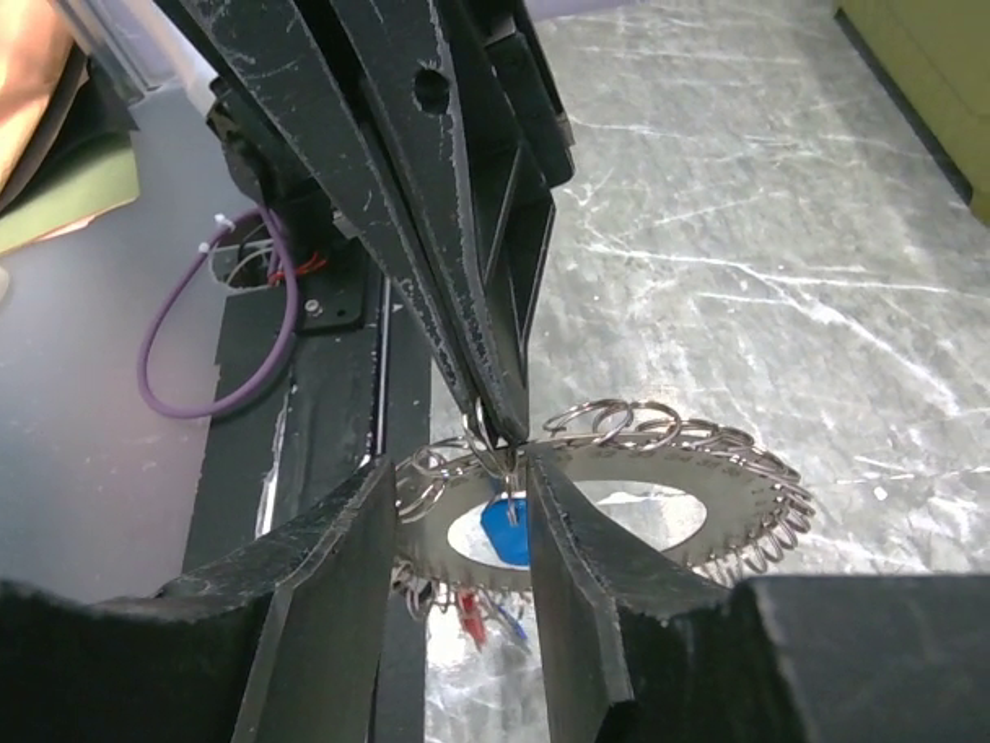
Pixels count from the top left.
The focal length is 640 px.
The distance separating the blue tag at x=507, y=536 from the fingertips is 42 millimetres.
